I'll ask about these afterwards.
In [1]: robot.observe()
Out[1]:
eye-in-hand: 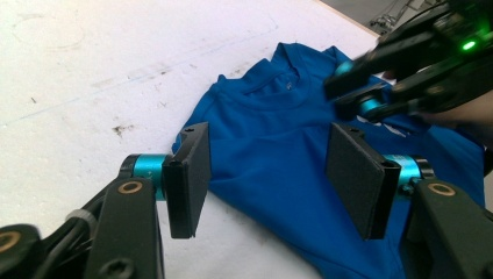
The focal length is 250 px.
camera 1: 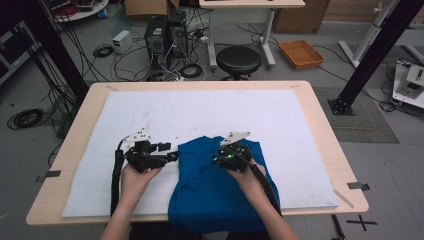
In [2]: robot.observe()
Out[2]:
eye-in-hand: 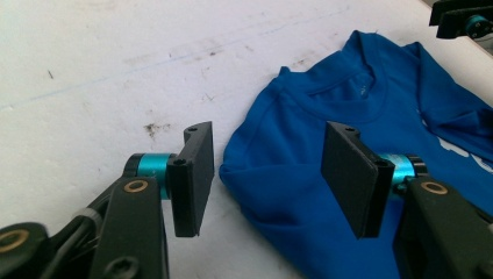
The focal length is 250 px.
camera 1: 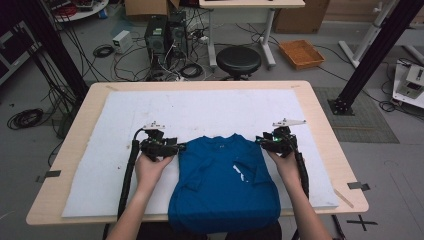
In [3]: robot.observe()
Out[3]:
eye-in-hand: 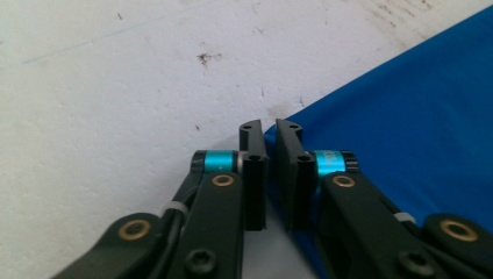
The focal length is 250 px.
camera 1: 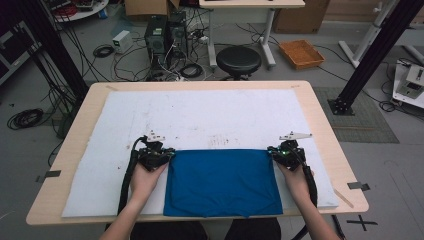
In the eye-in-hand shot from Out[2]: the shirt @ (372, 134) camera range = 185 mm
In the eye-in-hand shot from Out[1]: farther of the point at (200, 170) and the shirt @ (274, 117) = The shirt @ (274, 117)
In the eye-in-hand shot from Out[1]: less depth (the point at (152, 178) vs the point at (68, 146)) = The point at (152, 178)
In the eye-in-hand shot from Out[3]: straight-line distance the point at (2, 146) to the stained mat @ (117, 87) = 52 mm
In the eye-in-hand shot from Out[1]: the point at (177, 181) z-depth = 75 mm
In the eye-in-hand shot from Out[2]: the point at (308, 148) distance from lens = 158 mm
